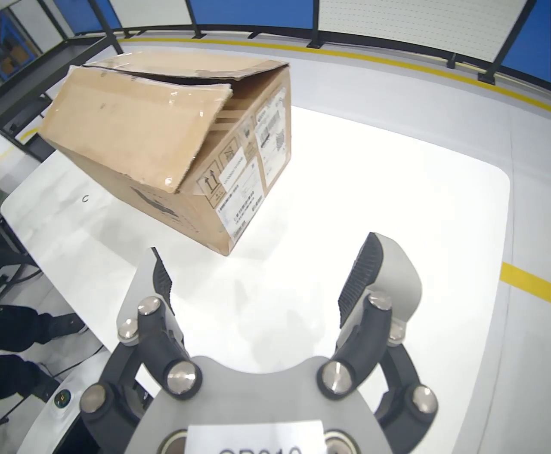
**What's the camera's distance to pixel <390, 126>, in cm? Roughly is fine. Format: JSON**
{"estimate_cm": 135}

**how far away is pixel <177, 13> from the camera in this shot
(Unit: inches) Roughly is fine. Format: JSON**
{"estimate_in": 87}

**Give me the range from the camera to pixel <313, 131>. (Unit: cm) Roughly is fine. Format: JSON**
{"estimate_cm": 43}

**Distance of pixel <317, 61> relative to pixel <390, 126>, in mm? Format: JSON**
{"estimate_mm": 1035}

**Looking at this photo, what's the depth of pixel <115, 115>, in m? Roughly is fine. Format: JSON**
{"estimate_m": 0.24}

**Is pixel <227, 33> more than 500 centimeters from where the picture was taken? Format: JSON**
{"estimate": false}

